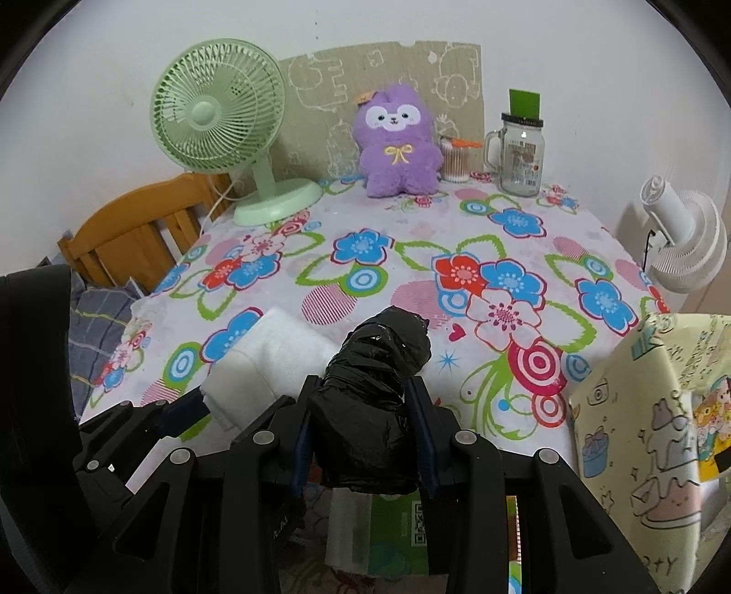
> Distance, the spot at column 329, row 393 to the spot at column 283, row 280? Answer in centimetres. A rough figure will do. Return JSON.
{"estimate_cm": 23}
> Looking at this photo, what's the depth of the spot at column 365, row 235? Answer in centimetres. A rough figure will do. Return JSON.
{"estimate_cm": 35}
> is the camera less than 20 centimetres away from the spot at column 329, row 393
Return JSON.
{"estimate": true}
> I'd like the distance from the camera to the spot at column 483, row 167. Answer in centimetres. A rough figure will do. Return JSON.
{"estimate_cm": 49}
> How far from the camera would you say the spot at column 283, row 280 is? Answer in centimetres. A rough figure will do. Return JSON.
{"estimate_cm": 30}
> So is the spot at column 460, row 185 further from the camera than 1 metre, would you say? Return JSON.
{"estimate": false}
